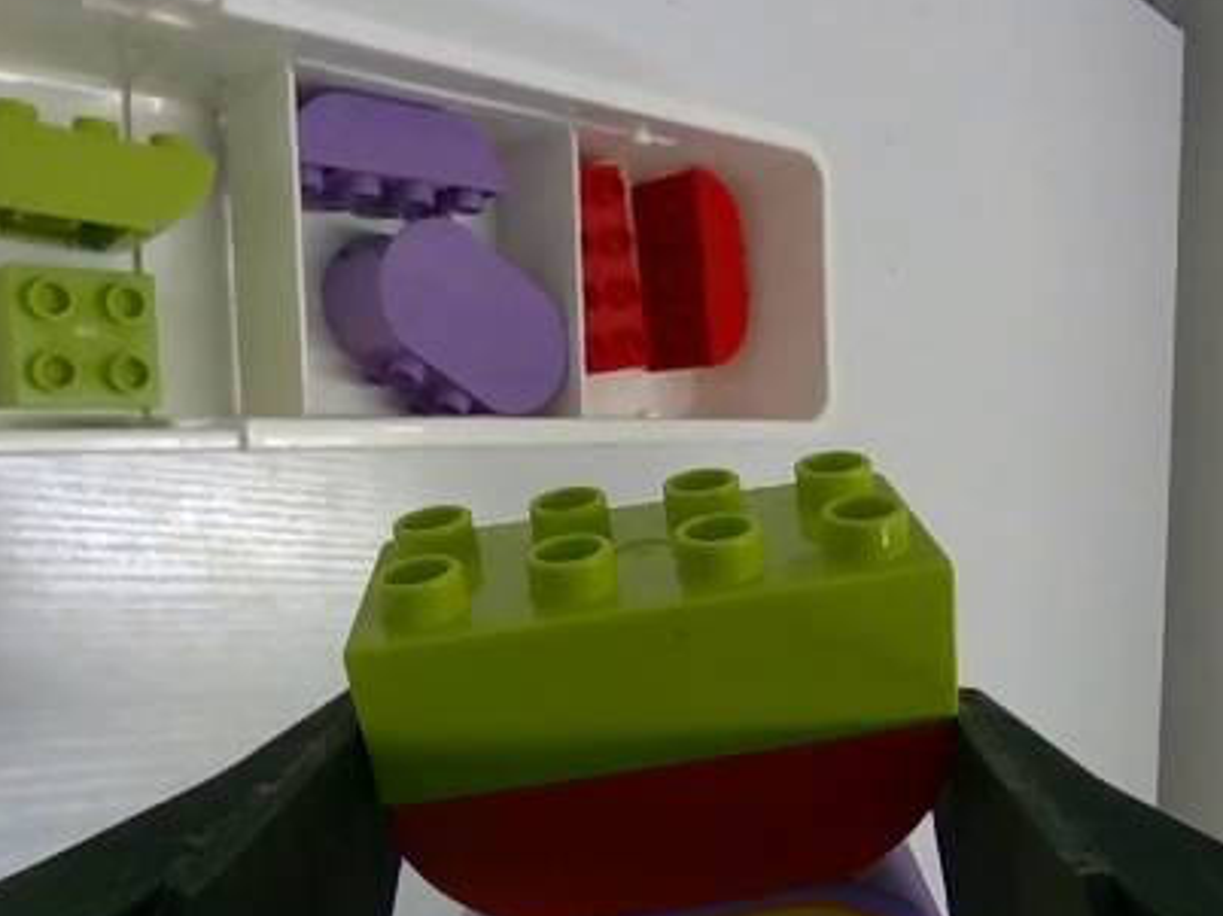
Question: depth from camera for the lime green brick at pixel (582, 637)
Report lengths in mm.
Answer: approx. 121 mm

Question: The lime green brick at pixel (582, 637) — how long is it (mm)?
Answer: approx. 62 mm

